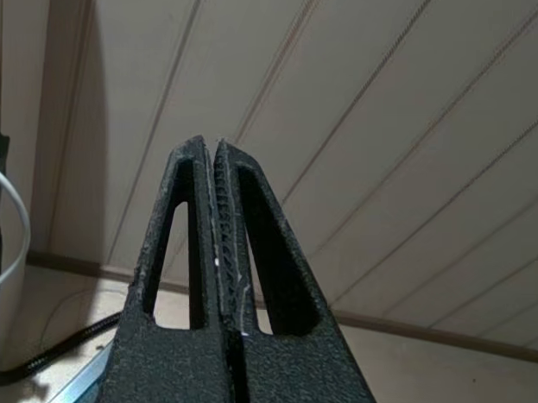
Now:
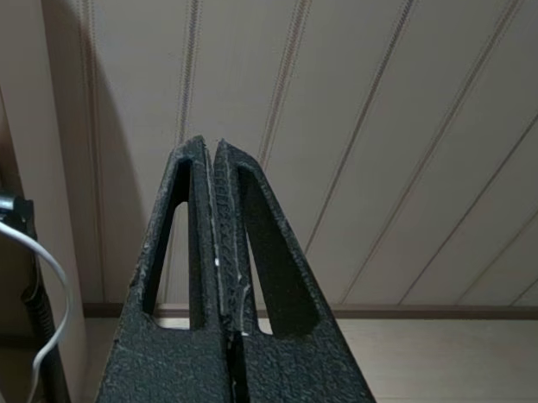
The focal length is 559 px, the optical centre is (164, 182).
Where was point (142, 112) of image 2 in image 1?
[129, 72]
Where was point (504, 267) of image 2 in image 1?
[433, 291]
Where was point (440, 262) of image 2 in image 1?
[376, 276]
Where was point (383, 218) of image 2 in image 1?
[335, 224]
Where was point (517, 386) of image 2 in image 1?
[418, 402]
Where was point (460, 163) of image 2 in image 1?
[419, 187]
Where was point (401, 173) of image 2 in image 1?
[363, 185]
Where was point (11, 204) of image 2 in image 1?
out of view
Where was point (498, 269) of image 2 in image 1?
[427, 292]
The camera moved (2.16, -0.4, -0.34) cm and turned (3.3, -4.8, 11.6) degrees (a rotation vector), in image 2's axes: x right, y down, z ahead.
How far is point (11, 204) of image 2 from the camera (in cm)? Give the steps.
Same point in image 1: out of view, so can't triangulate
Estimated depth ≈ 48.7 cm
